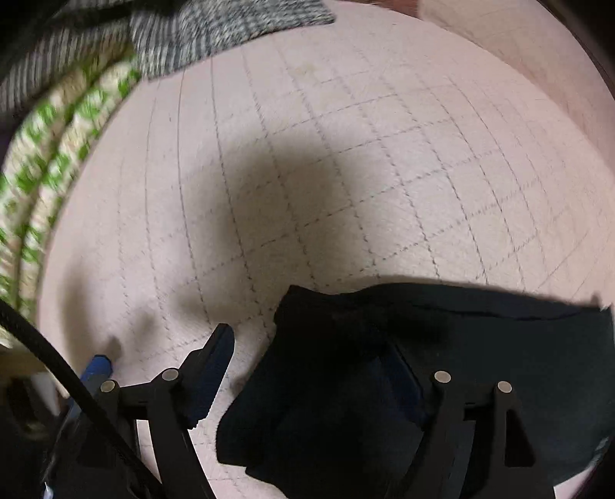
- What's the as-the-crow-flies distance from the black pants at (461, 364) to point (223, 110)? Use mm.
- roughly 210 millimetres
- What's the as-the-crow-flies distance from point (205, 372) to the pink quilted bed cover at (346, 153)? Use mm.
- roughly 122 millimetres
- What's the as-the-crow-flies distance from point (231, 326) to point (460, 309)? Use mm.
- roughly 111 millimetres
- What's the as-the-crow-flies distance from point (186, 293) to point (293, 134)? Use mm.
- roughly 107 millimetres
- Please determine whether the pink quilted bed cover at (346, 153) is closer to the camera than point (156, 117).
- yes
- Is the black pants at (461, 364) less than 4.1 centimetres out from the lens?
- no
